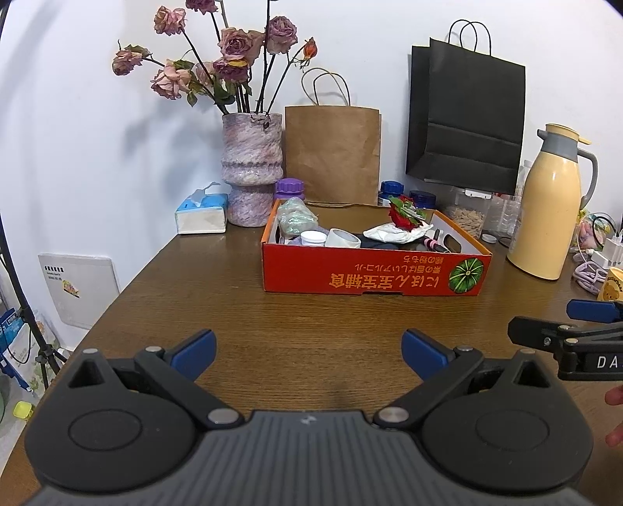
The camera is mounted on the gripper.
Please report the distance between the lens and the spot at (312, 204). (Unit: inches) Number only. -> 21.9
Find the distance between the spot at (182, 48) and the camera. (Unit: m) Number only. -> 0.521
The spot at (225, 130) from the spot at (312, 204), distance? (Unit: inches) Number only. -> 9.2
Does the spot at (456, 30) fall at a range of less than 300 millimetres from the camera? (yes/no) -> No
